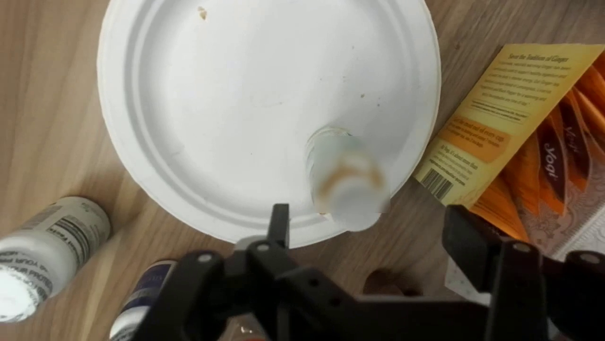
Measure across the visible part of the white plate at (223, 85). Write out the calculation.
Actual size: about 21.6 cm
Edge pixels: (106, 123), (433, 123)
Size in pixels = 433 - 106 = 327 px
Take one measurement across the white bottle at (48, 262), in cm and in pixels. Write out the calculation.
Actual size: about 4.3 cm
Edge pixels: (20, 228), (66, 284)
Size in pixels = sqrt((66 - 20)^2 + (284 - 228)^2) = 72 px
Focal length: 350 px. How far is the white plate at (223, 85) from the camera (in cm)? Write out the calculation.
Distance from the camera = focal length * actual size / size in pixels = 350 * 21.6 / 327 = 23.1 cm
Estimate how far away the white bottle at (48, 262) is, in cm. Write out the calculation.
Distance from the camera = focal length * actual size / size in pixels = 350 * 4.3 / 72 = 20.9 cm
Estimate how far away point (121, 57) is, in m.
0.208
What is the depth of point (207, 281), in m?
0.105
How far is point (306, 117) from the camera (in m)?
0.250
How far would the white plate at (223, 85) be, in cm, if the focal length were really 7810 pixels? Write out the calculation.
Distance from the camera = focal length * actual size / size in pixels = 7810 * 21.6 / 327 = 515.9 cm
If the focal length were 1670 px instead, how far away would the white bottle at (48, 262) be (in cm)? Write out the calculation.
Distance from the camera = focal length * actual size / size in pixels = 1670 * 4.3 / 72 = 99.7 cm
